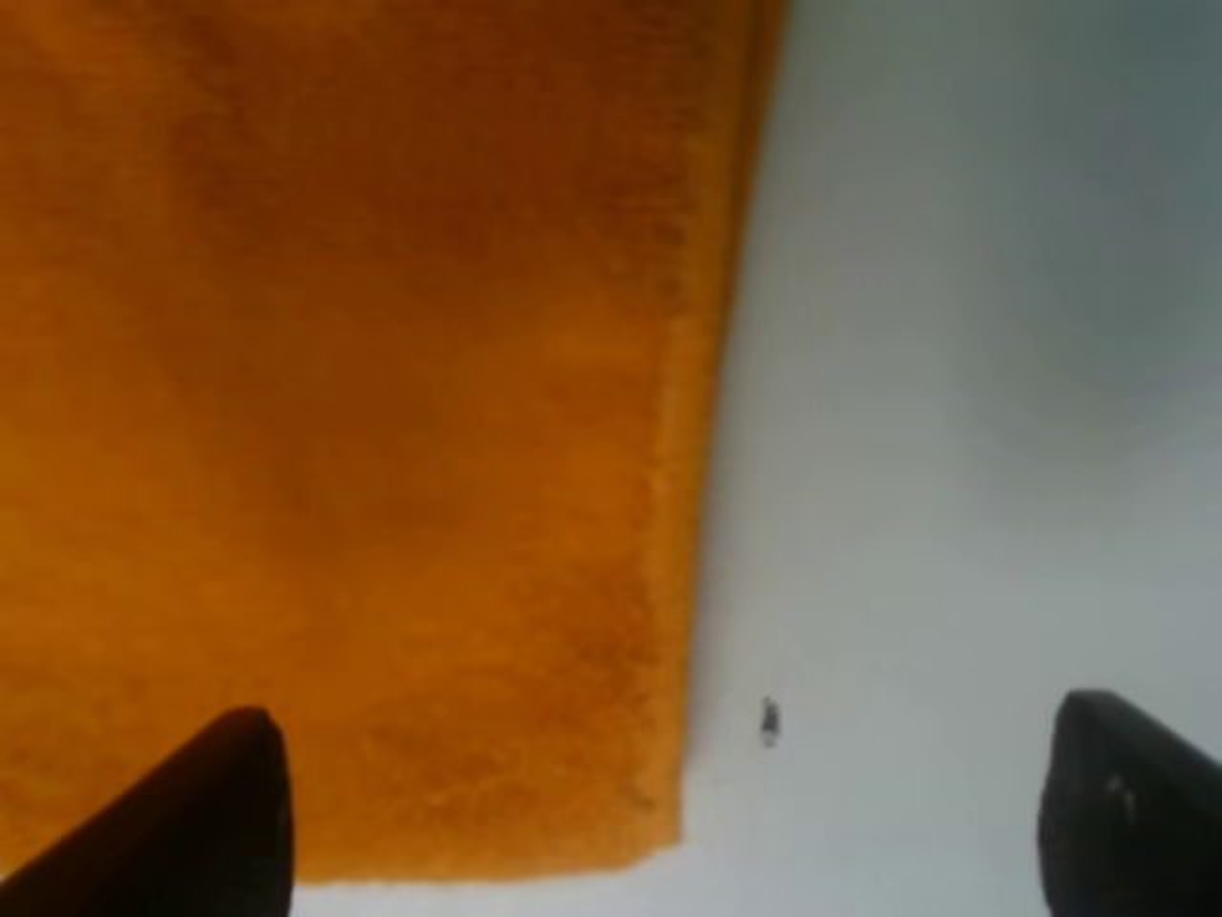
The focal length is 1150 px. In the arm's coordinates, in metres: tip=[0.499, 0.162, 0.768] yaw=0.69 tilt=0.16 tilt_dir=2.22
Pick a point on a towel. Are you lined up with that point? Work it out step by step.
Towel: pixel (367, 276)
Where the gripper would land: (647, 666)
Error right in the picture ≈ -0.032 m
Error up in the picture ≈ 0.048 m
Picture right, in the arm's axes = (cos(yaw), sin(yaw)) = (cos(0.69), sin(0.69)) = (0.771, 0.637)
Picture up, in the arm's axes = (-sin(yaw), cos(yaw)) = (-0.637, 0.771)
Move = error right × picture right + error up × picture up = -0.032 × (0.771, 0.637) + 0.048 × (-0.637, 0.771) = (-0.055, 0.017) m
New position = tip + move = (0.499, 0.162) + (-0.055, 0.017) = (0.444, 0.179) m
Distance to move = √((-0.055)² + 0.017²) = 0.058 m
Lined up (within 0.02 m)? 0.058 ≥ 0.02, so no
